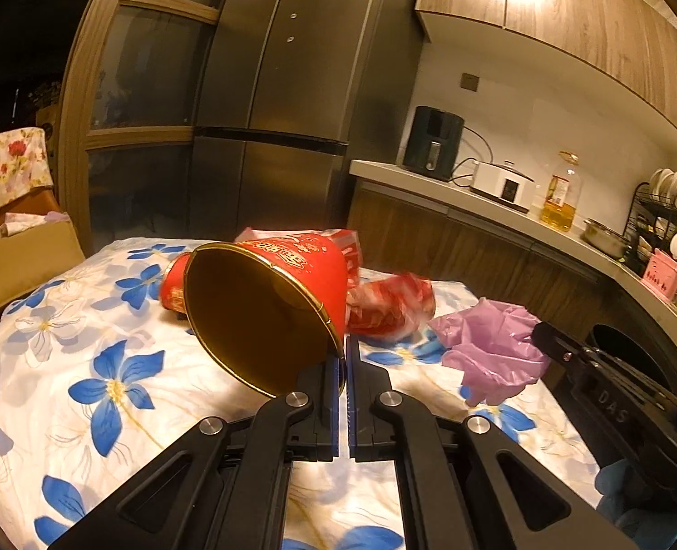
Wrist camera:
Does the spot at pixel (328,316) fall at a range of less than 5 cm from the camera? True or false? false
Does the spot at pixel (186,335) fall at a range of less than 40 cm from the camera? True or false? true
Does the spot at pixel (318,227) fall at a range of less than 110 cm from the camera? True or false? true
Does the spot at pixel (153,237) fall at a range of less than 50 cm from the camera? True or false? false
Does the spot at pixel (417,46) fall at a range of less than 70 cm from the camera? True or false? false
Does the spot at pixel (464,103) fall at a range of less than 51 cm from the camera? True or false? false
